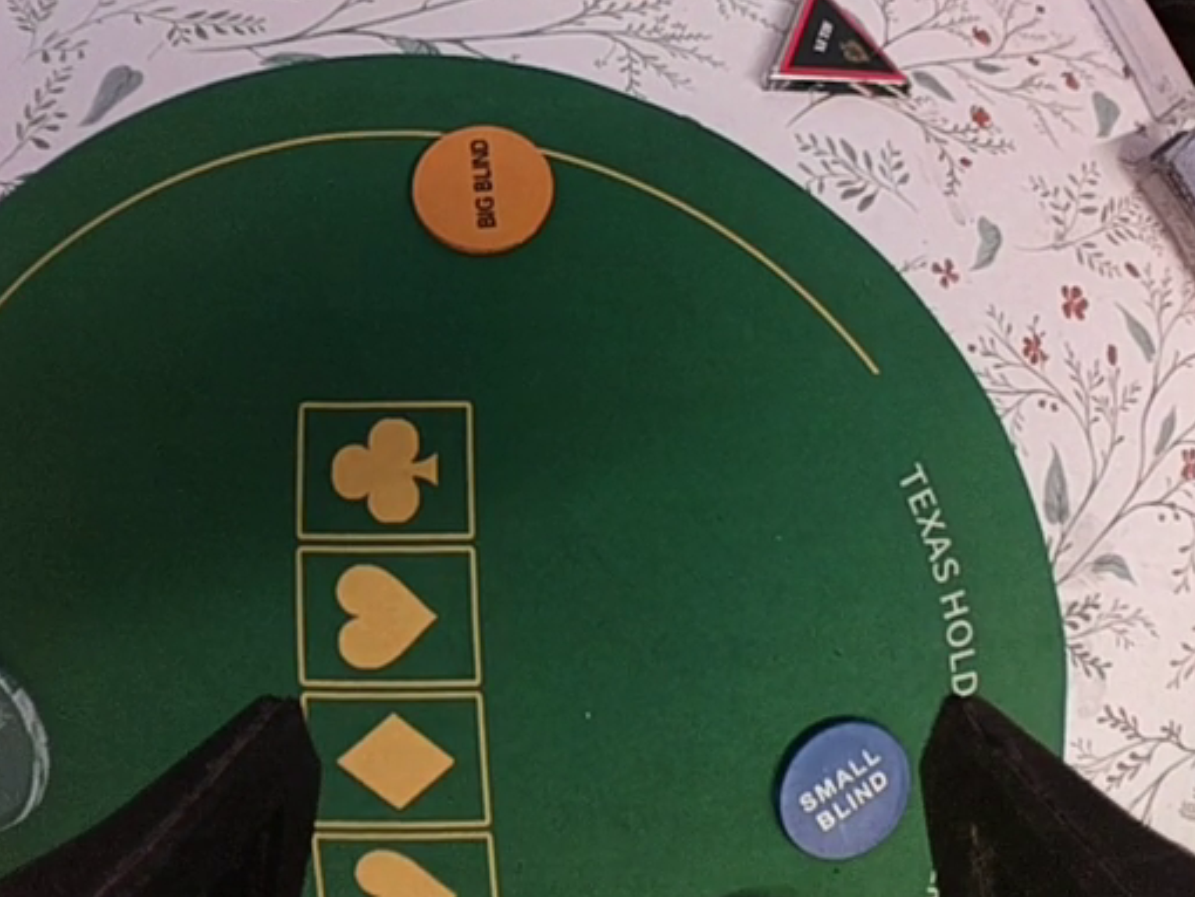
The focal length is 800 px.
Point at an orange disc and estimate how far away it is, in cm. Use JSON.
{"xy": [481, 181], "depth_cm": 26.9}
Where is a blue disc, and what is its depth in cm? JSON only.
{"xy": [847, 778], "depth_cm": 22.8}
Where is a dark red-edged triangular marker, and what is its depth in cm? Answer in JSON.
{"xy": [830, 52], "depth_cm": 30.8}
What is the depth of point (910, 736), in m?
0.239
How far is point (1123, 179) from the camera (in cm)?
33.6
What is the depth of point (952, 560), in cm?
26.0
